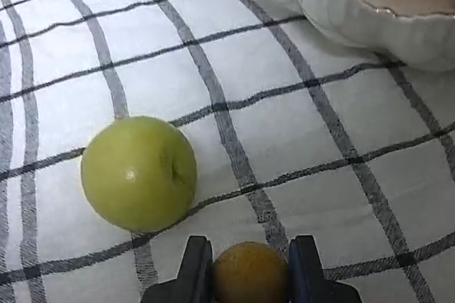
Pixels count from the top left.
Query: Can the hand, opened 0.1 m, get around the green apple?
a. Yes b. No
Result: a
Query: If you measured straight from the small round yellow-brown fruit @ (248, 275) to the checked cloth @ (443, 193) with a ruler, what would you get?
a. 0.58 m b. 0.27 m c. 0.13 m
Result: c
